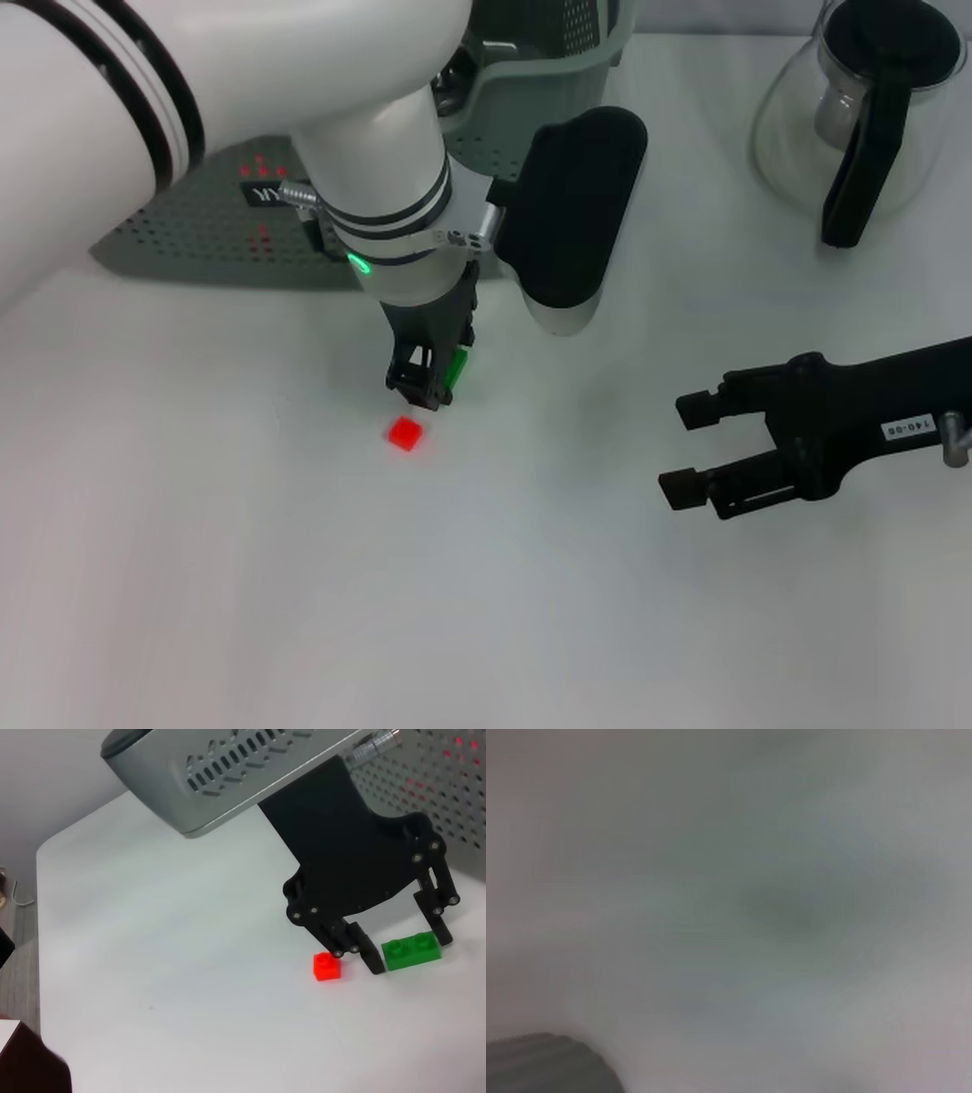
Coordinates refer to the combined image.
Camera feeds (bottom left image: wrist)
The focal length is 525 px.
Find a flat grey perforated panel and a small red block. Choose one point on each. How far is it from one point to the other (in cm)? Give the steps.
Flat grey perforated panel: pixel (451, 759), depth ≈ 28.8 cm
Small red block: pixel (327, 966), depth ≈ 33.5 cm
Offset in the image plane ≈ 13.2 cm
Depth offset = 33.5 - 28.8 = 4.7 cm
Straight-line distance = √(offset in the image plane² + depth offset²) = √(13.2² + 4.7²) = 14.0 cm
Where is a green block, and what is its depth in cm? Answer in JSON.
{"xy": [411, 950], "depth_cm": 32.0}
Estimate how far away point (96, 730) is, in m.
0.72
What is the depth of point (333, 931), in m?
0.29
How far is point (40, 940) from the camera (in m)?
0.55
